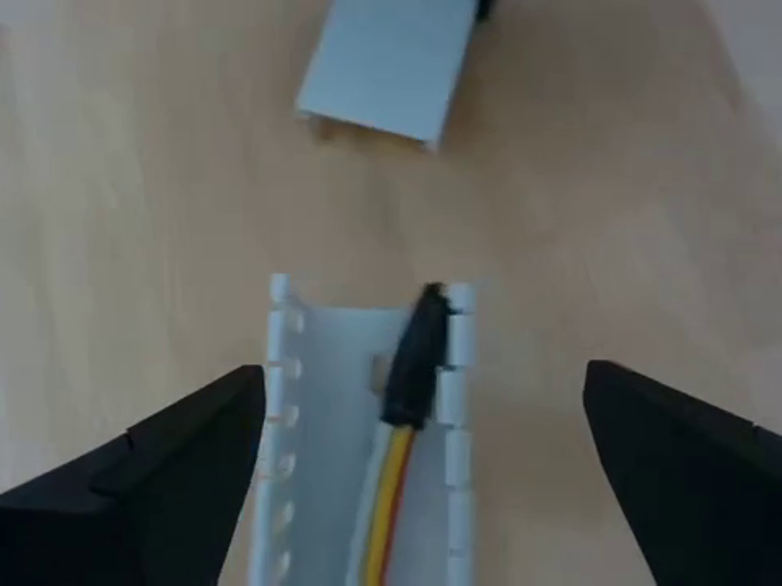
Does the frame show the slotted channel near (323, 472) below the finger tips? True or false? True
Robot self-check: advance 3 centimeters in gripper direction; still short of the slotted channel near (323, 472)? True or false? True
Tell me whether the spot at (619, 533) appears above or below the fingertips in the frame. Below
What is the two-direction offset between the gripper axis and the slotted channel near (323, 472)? 2.7 centimeters to the left / 5.7 centimeters down
